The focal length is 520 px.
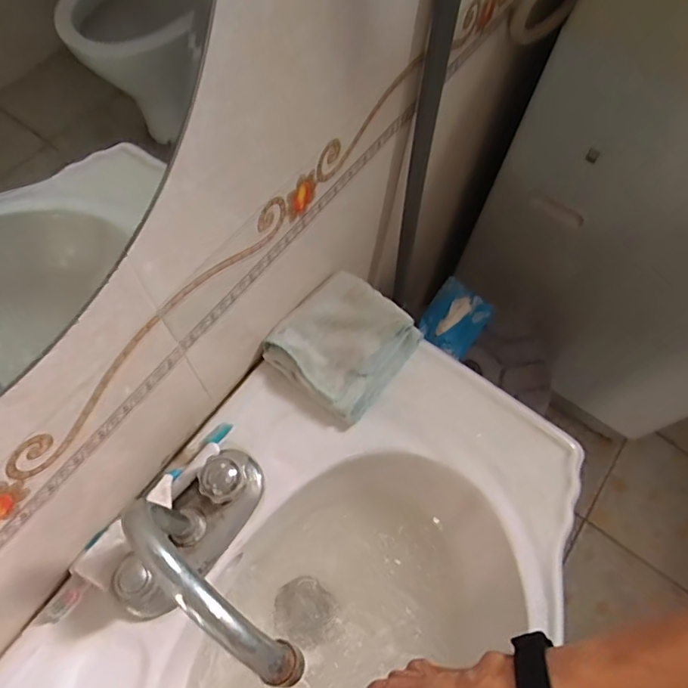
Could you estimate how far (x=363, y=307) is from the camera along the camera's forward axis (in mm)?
550

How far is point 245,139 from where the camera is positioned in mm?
312

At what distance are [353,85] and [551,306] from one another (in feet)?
2.487

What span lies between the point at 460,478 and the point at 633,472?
3.267ft

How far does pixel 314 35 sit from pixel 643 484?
1338 millimetres

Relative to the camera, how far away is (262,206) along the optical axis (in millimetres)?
379

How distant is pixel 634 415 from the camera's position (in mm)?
1164

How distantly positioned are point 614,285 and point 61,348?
920 millimetres

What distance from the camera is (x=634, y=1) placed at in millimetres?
549

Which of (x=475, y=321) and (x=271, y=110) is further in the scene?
(x=475, y=321)

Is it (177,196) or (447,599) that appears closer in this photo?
(177,196)

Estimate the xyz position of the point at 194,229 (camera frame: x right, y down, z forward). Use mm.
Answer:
(-93, -71, 324)

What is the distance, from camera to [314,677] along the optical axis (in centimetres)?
49.8

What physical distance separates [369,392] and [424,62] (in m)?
0.307

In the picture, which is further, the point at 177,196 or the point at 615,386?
the point at 615,386

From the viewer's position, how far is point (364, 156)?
0.476 m

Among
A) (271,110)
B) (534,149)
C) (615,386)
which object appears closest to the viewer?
(271,110)

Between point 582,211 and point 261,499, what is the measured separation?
645mm

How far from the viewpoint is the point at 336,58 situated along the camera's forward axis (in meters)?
0.339

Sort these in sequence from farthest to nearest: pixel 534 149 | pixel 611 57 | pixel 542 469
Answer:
pixel 534 149 → pixel 611 57 → pixel 542 469

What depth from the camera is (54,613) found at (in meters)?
0.432

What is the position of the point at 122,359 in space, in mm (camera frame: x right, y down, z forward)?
(-145, 10, 340)

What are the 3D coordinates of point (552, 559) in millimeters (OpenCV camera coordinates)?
(191, 198, 477)
